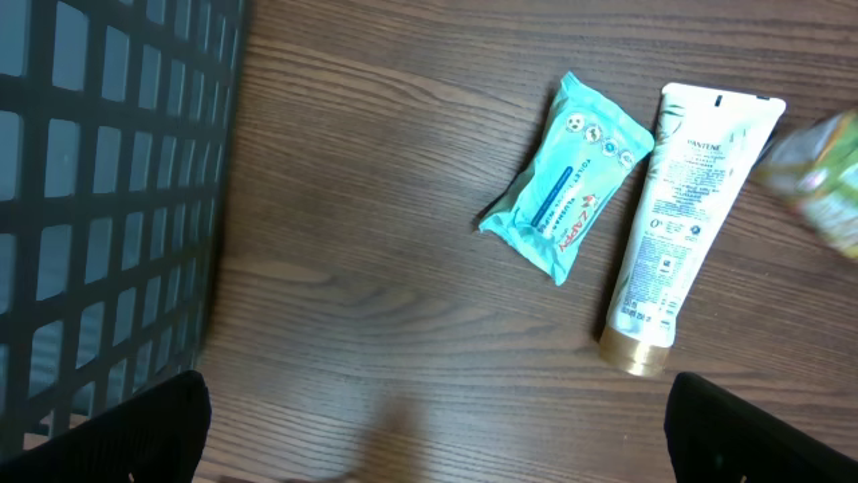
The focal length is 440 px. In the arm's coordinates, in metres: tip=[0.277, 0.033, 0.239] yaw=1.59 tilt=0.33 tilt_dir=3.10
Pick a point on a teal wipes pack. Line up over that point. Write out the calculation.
Teal wipes pack: at (597, 142)
Spot straight below the gripper: (423, 245)
Gap right in the picture ≈ 0.121 m
Gap up in the picture ≈ 0.078 m
Picture right, in the arm's axes = (cos(yaw), sin(yaw)) = (cos(1.59), sin(1.59)) = (-0.019, 1.000)
Picture up, in the arm's axes = (-sin(yaw), cos(yaw)) = (-1.000, -0.019)
Move = gap right × picture right + gap up × picture up = 0.121 × (-0.019, 1.000) + 0.078 × (-1.000, -0.019) = (-0.080, 0.120) m
Target = tip + move = (0.277, 0.033) + (-0.080, 0.120) = (0.197, 0.153) m
Length of the move = √((-0.080)² + 0.120²) = 0.144 m
Already lined up (within 0.02 m)? 0.144 ≥ 0.02, so no
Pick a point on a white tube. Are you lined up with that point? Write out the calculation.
White tube: at (716, 122)
Spot straight below the gripper: (423, 245)
Gap right in the picture ≈ 0.215 m
Gap up in the picture ≈ 0.095 m
Picture right, in the arm's axes = (cos(yaw), sin(yaw)) = (cos(1.59), sin(1.59)) = (-0.019, 1.000)
Picture up, in the arm's axes = (-sin(yaw), cos(yaw)) = (-1.000, -0.019)
Move = gap right × picture right + gap up × picture up = 0.215 × (-0.019, 1.000) + 0.095 × (-1.000, -0.019) = (-0.099, 0.213) m
Target = tip + move = (0.277, 0.033) + (-0.099, 0.213) = (0.178, 0.246) m
Length of the move = √((-0.099)² + 0.213²) = 0.235 m
Lined up (within 0.02 m)? 0.235 ≥ 0.02, so no
